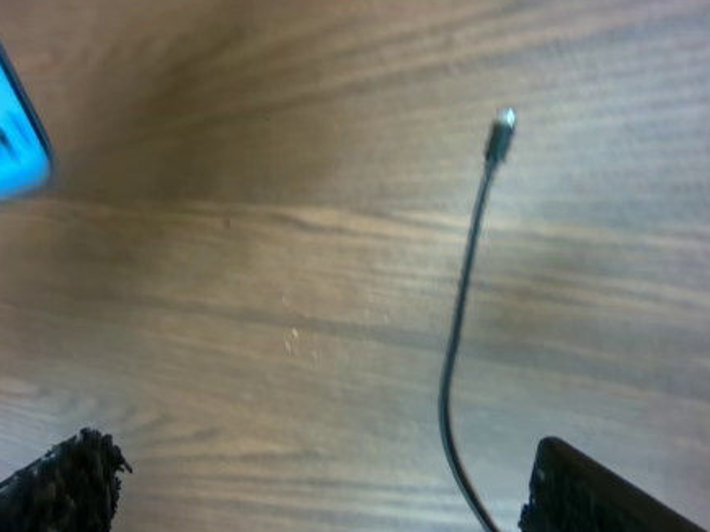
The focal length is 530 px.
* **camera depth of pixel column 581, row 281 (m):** 0.292
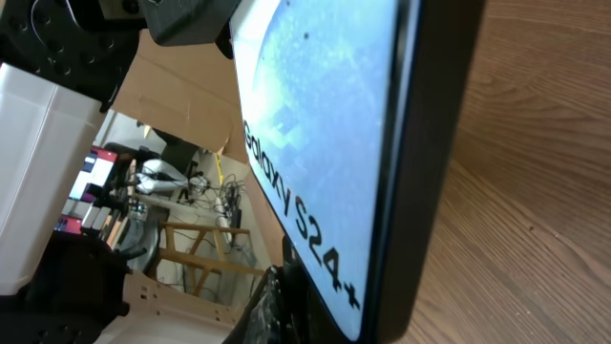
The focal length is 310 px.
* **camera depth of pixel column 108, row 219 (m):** 2.165
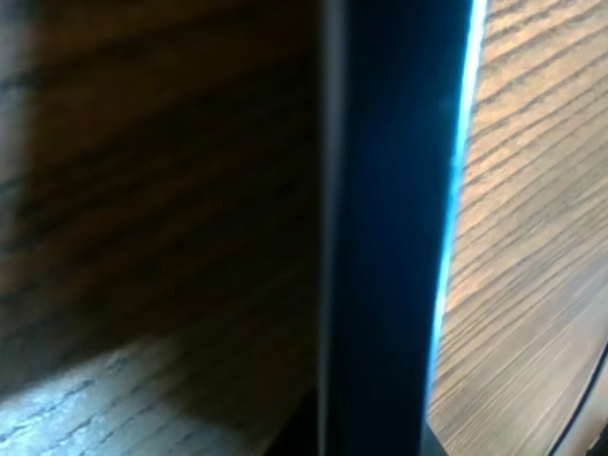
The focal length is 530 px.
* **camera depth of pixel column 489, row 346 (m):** 0.197
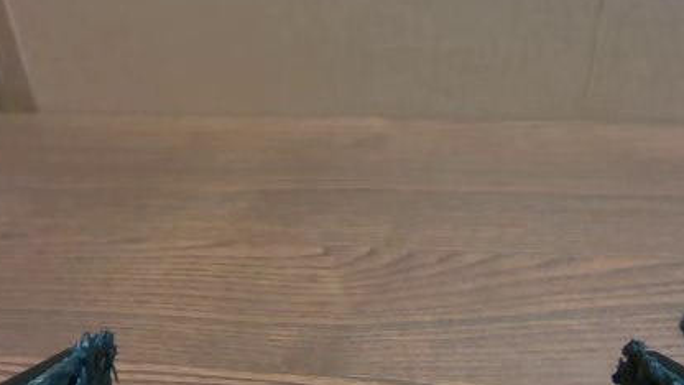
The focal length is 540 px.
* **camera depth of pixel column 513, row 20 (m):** 0.544
